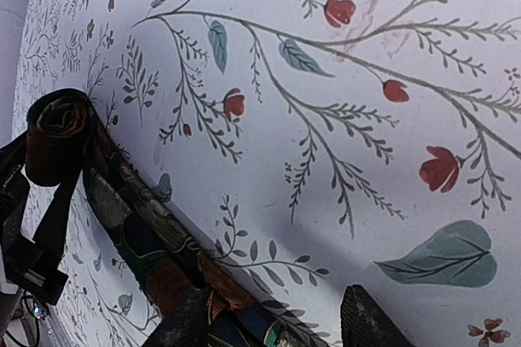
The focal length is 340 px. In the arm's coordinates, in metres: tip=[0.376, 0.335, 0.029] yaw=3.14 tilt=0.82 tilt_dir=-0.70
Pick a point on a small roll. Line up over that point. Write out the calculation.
Small roll: pixel (55, 122)
Spot straight below the gripper: (306, 282)
Offset right in the picture ≈ -0.172 m
Offset up in the picture ≈ 0.063 m
Picture right, in the arm's axes = (cos(yaw), sin(yaw)) = (cos(3.14), sin(3.14)) = (-1.000, 0.002)
Picture up, in the arm's axes = (-sin(yaw), cos(yaw)) = (-0.002, -1.000)
Move = offset right * picture right + offset up * picture up = -0.172 * (-1.000, 0.002) + 0.063 * (-0.002, -1.000) = (0.172, -0.063) m
Target = tip + move = (0.376, 0.335) + (0.172, -0.063) = (0.548, 0.272) m
Length of the move = sqrt(0.172^2 + (-0.063)^2) = 0.183 m
Already lined up (within 0.02 m)? 0.183 >= 0.02, so no
